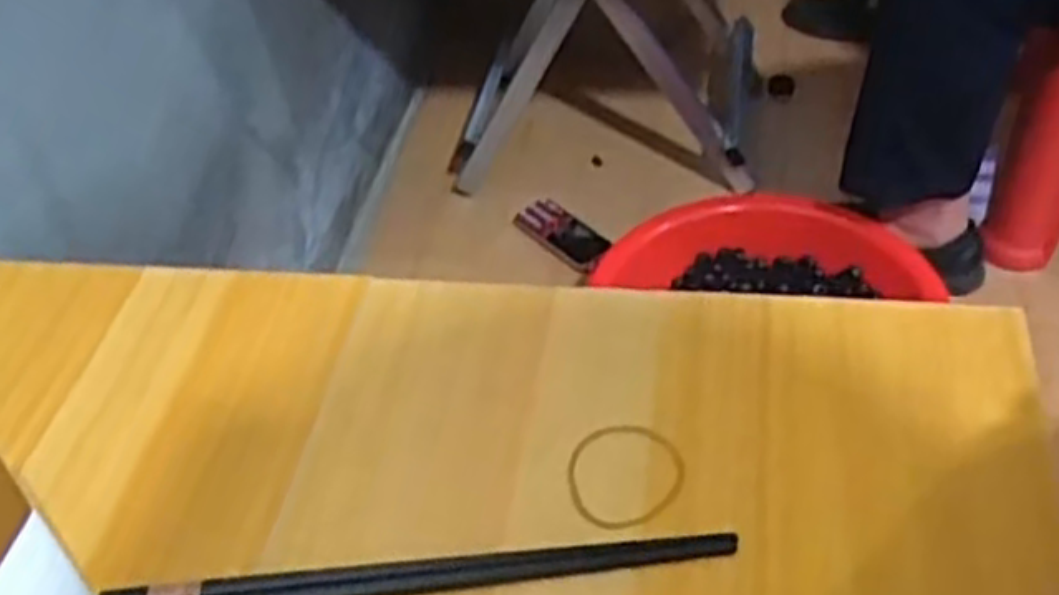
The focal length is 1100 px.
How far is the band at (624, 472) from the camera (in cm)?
43.5
